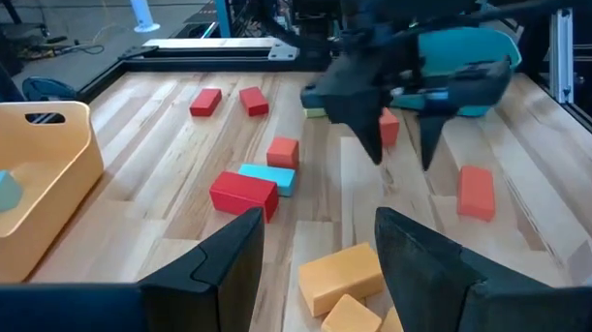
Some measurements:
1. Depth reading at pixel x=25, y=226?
The estimated depth of pixel x=25, y=226 from the camera is 25.6 cm.
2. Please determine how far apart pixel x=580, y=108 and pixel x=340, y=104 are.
Measured point to point, pixel x=580, y=108 and pixel x=340, y=104 are 42.7 cm apart.
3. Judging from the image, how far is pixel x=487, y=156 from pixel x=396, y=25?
The 3D distance between pixel x=487, y=156 and pixel x=396, y=25 comes to 22.6 cm.
